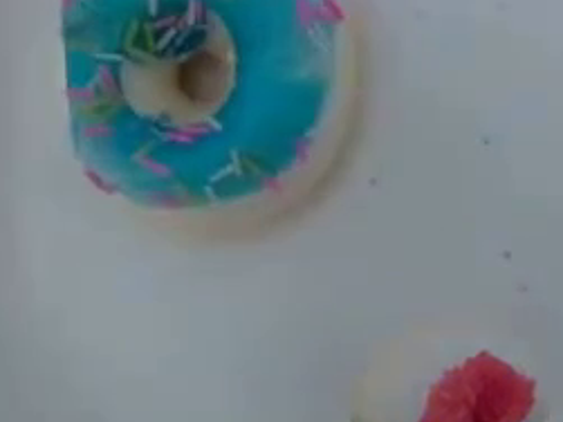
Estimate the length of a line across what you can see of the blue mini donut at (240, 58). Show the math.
Actual size ≈ 4.1 cm
Opposite edges: (66, 58), (337, 58)
Size in pixels = 337 − 66 = 271 px
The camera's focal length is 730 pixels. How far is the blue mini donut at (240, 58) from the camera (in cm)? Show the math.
Depth = focal length × actual size / size in pixels = 730 × 4.1 / 271 = 11.0 cm
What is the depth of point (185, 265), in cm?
13.0
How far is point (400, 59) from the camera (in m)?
0.123
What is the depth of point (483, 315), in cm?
13.2
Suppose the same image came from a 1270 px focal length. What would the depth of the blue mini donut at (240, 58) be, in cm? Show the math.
Depth = focal length × actual size / size in pixels = 1270 × 4.1 / 271 = 19.2 cm
